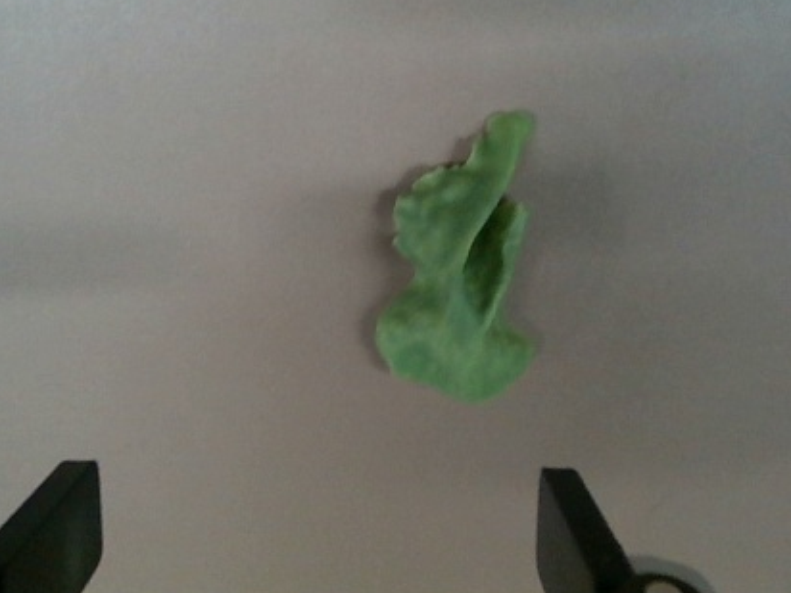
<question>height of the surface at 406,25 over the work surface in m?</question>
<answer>0.000m.</answer>
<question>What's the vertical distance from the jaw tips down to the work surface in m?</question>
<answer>0.173m.</answer>
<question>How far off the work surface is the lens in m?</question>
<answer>0.309m.</answer>
